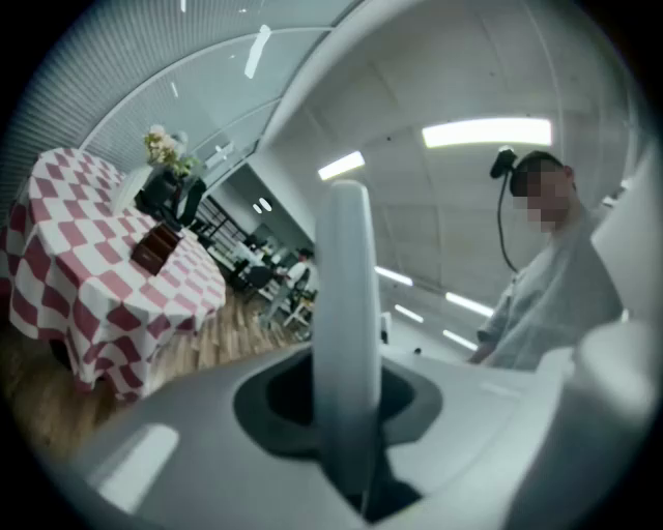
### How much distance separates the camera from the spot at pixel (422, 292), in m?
about 4.81 meters

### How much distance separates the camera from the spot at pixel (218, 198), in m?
about 3.75 meters

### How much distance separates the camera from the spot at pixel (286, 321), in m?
about 3.36 meters

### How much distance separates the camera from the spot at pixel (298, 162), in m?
about 3.66 meters

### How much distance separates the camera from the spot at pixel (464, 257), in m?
about 2.94 meters

